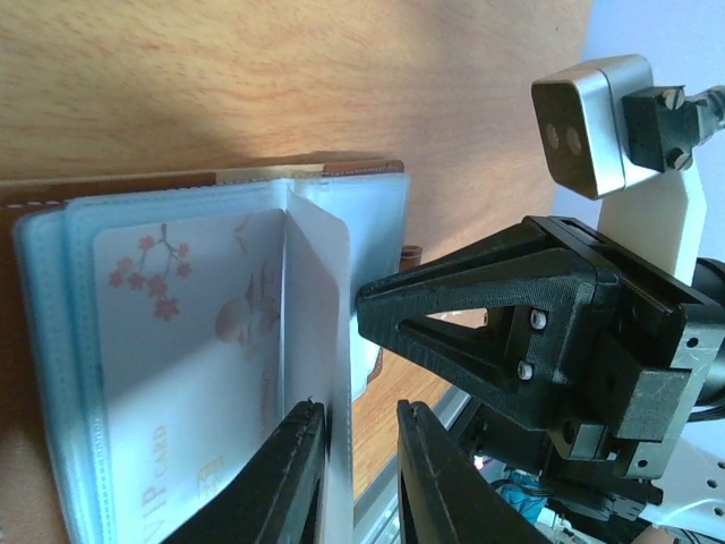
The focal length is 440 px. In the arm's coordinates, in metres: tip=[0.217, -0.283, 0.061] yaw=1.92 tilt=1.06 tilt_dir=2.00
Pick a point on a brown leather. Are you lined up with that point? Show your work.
Brown leather: at (363, 170)
Going straight down, the gripper lands at: (334, 414)
Error right in the image ≈ 0.080 m
Error up in the image ≈ 0.040 m
Image right, in the arm's axes = (cos(yaw), sin(yaw)) = (cos(1.92), sin(1.92)) = (-0.342, 0.940)
Image up, in the arm's axes = (-sin(yaw), cos(yaw)) = (-0.940, -0.342)
Move = error right × image right + error up × image up = 0.080 × (-0.342, 0.940) + 0.040 × (-0.940, -0.342) = (-0.065, 0.062) m
Goal = tip + move = (0.217, -0.283) + (-0.065, 0.062) = (0.152, -0.221) m
Distance to move = √((-0.065)² + 0.062²) = 0.090 m
Lined up (within 0.02 m)? 0.090 ≥ 0.02, so no
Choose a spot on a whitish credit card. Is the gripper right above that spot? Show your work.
Whitish credit card: at (170, 340)
Going straight down, the gripper lands at: (334, 414)
Error right in the image ≈ -0.012 m
Error up in the image ≈ 0.014 m
Image right, in the arm's axes = (cos(yaw), sin(yaw)) = (cos(1.92), sin(1.92)) = (-0.342, 0.940)
Image up, in the arm's axes = (-sin(yaw), cos(yaw)) = (-0.940, -0.342)
Move = error right × image right + error up × image up = -0.012 × (-0.342, 0.940) + 0.014 × (-0.940, -0.342) = (-0.009, -0.016) m
Goal = tip + move = (0.217, -0.283) + (-0.009, -0.016) = (0.208, -0.299) m
Distance to move = √((-0.009)² + (-0.016)²) = 0.018 m
Lined up (within 0.02 m)? 0.018 < 0.02, so yes
